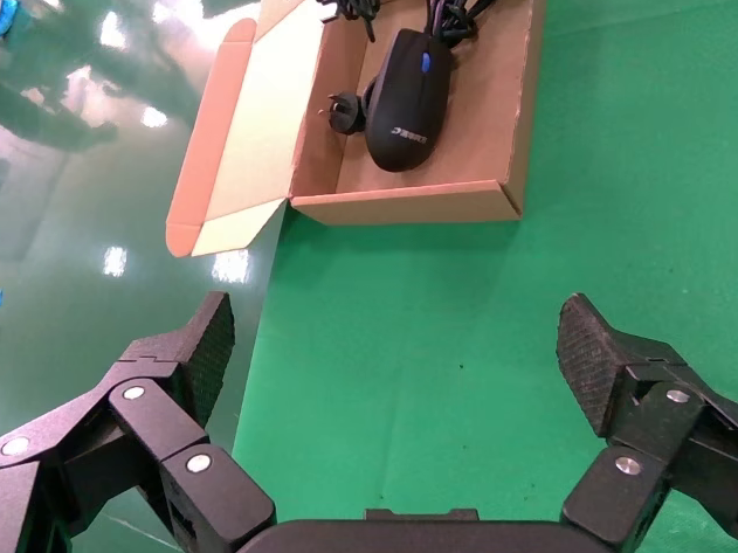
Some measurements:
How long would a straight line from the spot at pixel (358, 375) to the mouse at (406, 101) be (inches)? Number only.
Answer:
8.7
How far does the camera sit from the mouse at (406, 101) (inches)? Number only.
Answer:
15.7
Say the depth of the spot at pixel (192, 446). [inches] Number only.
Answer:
3.6
